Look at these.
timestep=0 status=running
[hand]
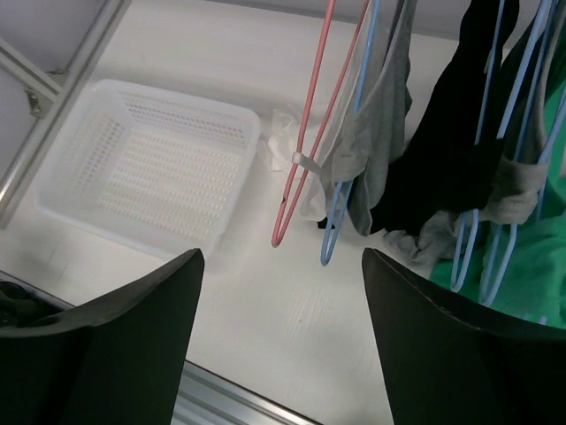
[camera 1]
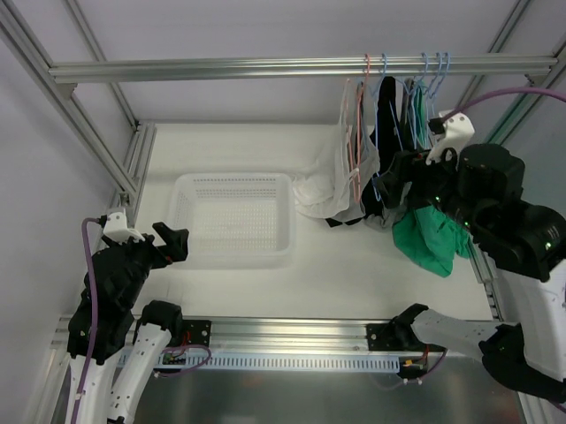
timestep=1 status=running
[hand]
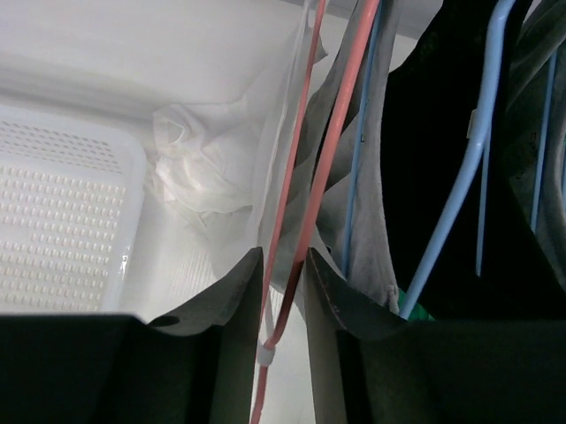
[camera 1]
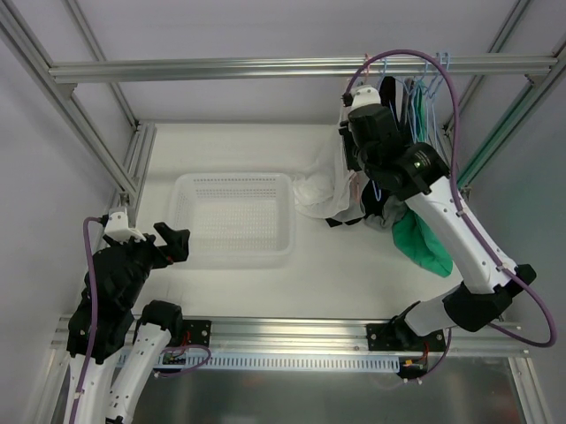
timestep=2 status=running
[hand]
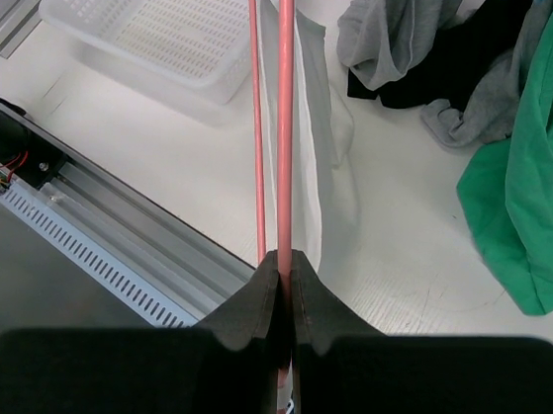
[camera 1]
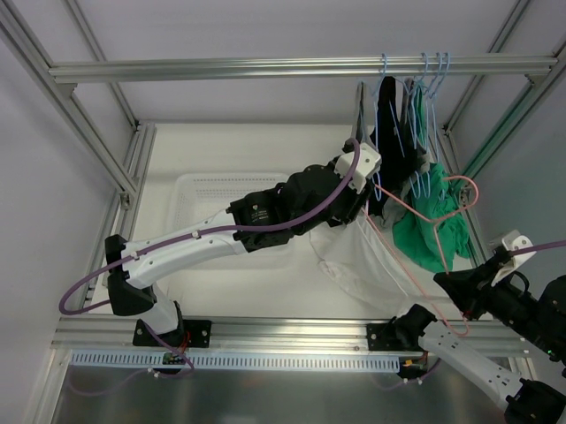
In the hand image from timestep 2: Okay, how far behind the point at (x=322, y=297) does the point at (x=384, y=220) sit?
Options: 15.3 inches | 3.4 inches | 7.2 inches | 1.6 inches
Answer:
15.3 inches
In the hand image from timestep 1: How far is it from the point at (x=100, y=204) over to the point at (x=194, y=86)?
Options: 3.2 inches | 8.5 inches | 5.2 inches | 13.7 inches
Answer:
8.5 inches
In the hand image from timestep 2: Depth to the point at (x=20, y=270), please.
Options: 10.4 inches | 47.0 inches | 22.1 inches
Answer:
22.1 inches
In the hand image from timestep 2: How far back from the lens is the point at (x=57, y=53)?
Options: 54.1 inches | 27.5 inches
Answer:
27.5 inches
